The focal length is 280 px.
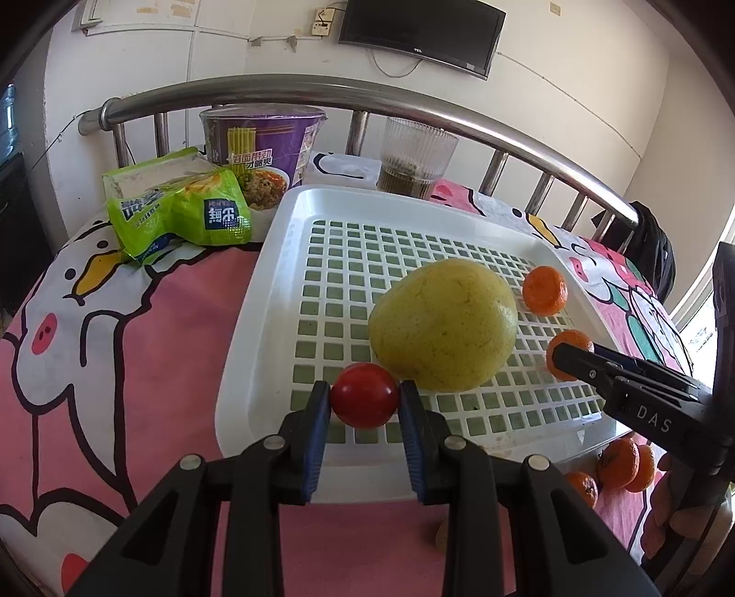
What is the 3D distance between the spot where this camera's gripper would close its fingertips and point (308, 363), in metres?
0.04

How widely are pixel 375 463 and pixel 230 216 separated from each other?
19.5 cm

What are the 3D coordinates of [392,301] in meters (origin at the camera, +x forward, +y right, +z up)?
(0.129, 0.013, 0.007)

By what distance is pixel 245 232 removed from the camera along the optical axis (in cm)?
20.3

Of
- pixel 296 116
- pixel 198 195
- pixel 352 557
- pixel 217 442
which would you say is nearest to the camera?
pixel 352 557

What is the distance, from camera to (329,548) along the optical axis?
3.74 inches

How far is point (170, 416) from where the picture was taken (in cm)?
11.6

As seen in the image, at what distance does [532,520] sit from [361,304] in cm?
15.9

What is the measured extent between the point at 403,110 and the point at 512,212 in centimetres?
26.8

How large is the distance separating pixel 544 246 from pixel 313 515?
0.36 metres

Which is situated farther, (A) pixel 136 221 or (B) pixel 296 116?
(B) pixel 296 116

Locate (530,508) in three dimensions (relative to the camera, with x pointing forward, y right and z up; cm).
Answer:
(5.0, 4.3, -4.9)

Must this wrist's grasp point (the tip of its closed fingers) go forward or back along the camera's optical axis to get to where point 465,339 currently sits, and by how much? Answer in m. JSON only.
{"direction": "back", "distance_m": 0.022}

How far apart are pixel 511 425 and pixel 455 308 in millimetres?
93

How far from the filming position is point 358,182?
14.36 inches

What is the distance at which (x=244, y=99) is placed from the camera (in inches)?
14.14

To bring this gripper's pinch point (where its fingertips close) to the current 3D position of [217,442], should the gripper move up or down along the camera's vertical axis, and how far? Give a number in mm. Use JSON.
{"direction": "down", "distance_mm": 27}

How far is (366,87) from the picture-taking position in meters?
0.36

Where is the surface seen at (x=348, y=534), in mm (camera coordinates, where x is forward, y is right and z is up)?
(102, -7, -100)

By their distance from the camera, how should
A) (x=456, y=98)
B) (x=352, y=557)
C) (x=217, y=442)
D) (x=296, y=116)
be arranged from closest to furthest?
(x=352, y=557) → (x=217, y=442) → (x=296, y=116) → (x=456, y=98)

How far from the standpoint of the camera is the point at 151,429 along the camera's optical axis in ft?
0.35

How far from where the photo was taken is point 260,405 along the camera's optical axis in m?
0.11

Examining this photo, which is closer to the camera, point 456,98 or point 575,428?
point 575,428

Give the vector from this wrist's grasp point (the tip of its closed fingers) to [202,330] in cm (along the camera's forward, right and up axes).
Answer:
(2.4, -9.9, 2.6)

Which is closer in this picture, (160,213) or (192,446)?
(192,446)

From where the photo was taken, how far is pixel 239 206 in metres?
0.20

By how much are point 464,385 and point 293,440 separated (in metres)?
0.08
